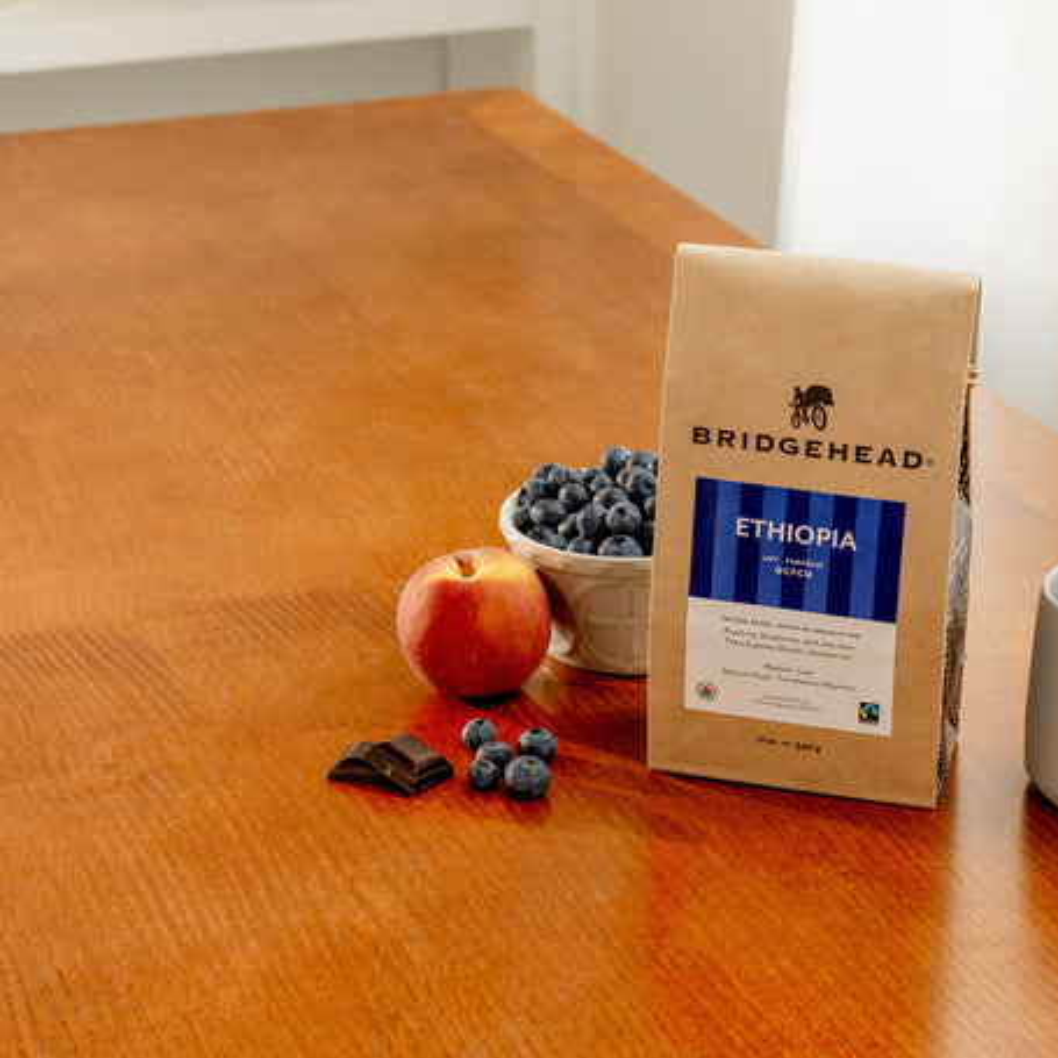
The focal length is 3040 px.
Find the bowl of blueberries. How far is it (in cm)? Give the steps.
Location: (591, 554)
Endpoints: (580, 468), (605, 670)
Size in the image = √((605 - 580)² + (670 - 468)²) = 204 px
Real size ≈ 8.9 cm
Depth = focal length × real size / size in the image = 3040 × 8.9 / 204 = 132.6 cm
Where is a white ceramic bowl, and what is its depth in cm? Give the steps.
Location: (589, 603)
Endpoints: (505, 498), (647, 670)
Size in the image = √((647 - 505)² + (670 - 498)²) = 223 px
Real size ≈ 9.8 cm
Depth = focal length × real size / size in the image = 3040 × 9.8 / 223 = 133.6 cm
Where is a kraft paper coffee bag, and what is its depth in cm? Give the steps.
Location: (812, 522)
Endpoints: (808, 787), (817, 256)
Size in the image = √((817 - 808)² + (787 - 256)²) = 531 px
Real size ≈ 21.3 cm
Depth = focal length × real size / size in the image = 3040 × 21.3 / 531 = 121.9 cm
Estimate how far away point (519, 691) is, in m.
1.337
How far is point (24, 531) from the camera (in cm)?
148.5
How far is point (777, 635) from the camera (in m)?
1.239
